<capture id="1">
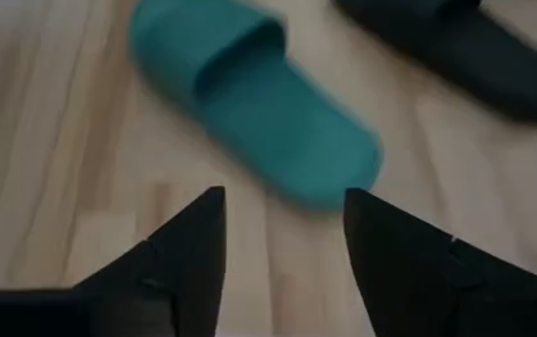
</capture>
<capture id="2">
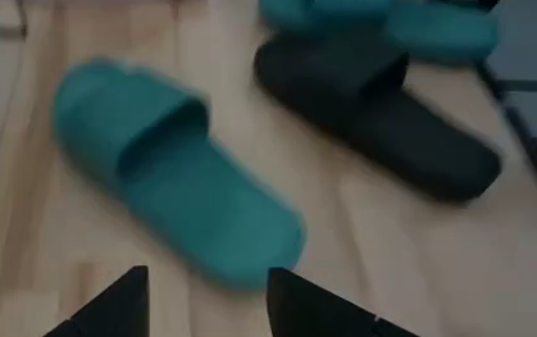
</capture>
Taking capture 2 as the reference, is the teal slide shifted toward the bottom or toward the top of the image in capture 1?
Toward the top.

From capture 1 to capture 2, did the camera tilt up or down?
Up.

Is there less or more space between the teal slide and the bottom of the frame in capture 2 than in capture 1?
Less.

